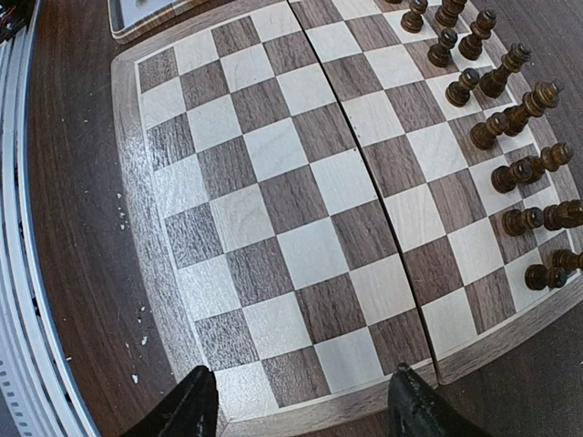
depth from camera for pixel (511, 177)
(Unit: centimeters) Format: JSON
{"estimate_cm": 14.0}
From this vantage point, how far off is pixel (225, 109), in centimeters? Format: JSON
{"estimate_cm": 17.5}
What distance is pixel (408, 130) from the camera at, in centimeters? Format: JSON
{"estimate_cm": 16.5}
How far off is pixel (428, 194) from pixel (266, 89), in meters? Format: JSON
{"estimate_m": 0.112}
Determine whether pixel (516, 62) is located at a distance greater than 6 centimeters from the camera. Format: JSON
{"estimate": true}
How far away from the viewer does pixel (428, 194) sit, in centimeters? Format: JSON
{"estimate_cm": 15.9}
